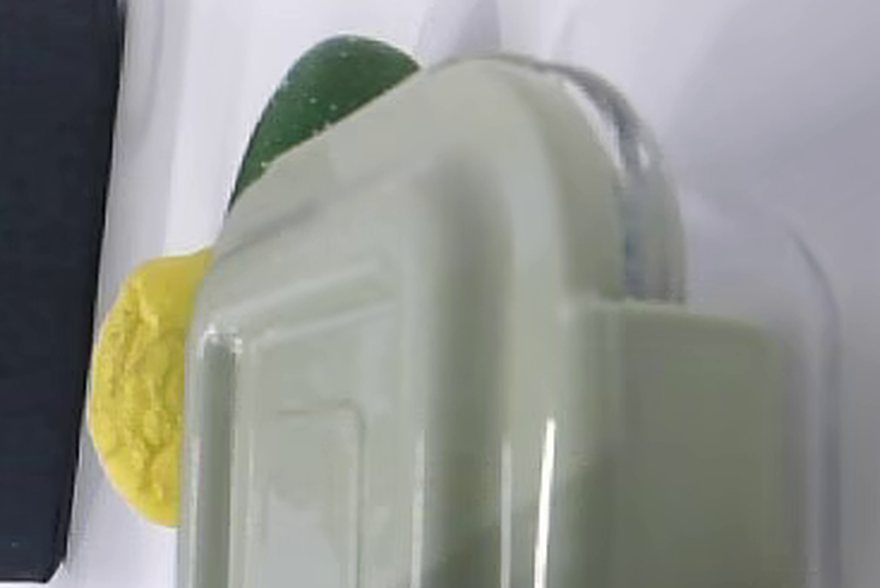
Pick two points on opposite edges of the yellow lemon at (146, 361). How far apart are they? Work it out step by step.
Actual span ≈ 5.9 cm
Edges: (128, 503), (159, 260)
Span in pixels = sqrt((159 - 128)^2 + (503 - 260)^2) = 245 px
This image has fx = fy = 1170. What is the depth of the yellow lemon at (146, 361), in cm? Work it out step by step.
Depth = focal length * actual span / span in pixels = 1170 * 5.9 / 245 = 28.2 cm
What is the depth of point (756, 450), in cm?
10.9
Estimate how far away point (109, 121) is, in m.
0.43
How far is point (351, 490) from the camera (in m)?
0.13
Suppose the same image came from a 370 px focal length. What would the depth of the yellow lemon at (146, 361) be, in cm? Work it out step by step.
Depth = focal length * actual span / span in pixels = 370 * 5.9 / 245 = 8.9 cm
